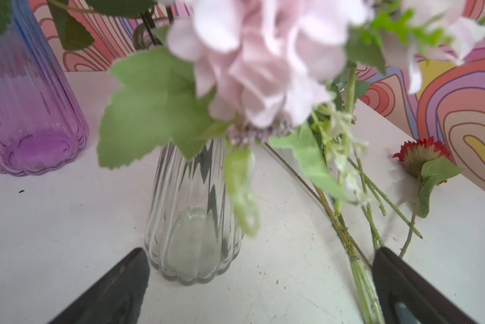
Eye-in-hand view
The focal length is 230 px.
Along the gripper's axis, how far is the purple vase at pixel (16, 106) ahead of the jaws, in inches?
6.4 inches
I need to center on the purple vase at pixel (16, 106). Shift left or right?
left
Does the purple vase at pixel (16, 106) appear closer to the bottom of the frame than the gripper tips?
no
